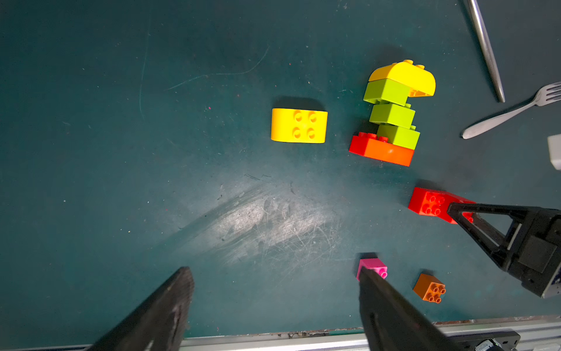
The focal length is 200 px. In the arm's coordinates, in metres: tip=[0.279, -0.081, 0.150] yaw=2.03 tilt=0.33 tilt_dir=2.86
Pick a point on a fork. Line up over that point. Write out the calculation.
Fork: pixel (472, 130)
Going straight down, the gripper lands at: (250, 186)
Error right in the image ~ 0.315 m
Error up in the image ~ 0.056 m
Image right, in the arm's axes = (cos(yaw), sin(yaw)) = (cos(2.03), sin(2.03)) = (-0.443, 0.896)
Image up, in the arm's axes = (-sin(yaw), cos(yaw)) = (-0.896, -0.443)
Move = error right * image right + error up * image up = 0.315 * (-0.443, 0.896) + 0.056 * (-0.896, -0.443) = (-0.190, 0.257) m
Goal = tip + move = (0.279, -0.081) + (-0.190, 0.257) = (0.089, 0.176) m
Length of the move = sqrt((-0.190)**2 + 0.257**2) = 0.320 m
Lined up before moving (within 0.02 m)? 0.320 >= 0.02, so no
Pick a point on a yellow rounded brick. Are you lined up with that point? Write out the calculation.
Yellow rounded brick: pixel (297, 126)
Going straight down, the gripper lands at: (250, 186)
Error right in the image ~ 0.049 m
Error up in the image ~ 0.065 m
Image right, in the arm's axes = (cos(yaw), sin(yaw)) = (cos(2.03), sin(2.03)) = (-0.443, 0.896)
Image up, in the arm's axes = (-sin(yaw), cos(yaw)) = (-0.896, -0.443)
Move = error right * image right + error up * image up = 0.049 * (-0.443, 0.896) + 0.065 * (-0.896, -0.443) = (-0.080, 0.015) m
Goal = tip + move = (0.279, -0.081) + (-0.080, 0.015) = (0.199, -0.066) m
Length of the move = sqrt((-0.080)**2 + 0.015**2) = 0.081 m
Lined up (within 0.02 m)? 0.081 >= 0.02, so no
